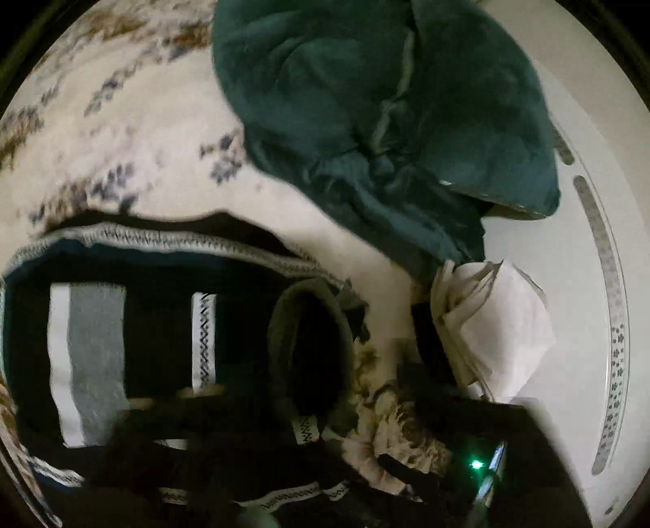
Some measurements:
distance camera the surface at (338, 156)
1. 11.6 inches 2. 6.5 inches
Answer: 1. 11.6 inches
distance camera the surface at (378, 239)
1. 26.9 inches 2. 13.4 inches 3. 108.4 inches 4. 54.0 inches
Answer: 2. 13.4 inches
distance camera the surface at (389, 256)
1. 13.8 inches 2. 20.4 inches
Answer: 1. 13.8 inches
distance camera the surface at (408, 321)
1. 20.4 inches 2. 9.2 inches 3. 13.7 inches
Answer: 3. 13.7 inches
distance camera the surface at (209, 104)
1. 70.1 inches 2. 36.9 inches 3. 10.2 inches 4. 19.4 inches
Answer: 3. 10.2 inches
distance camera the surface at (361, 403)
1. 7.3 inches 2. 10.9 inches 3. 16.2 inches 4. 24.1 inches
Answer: 2. 10.9 inches
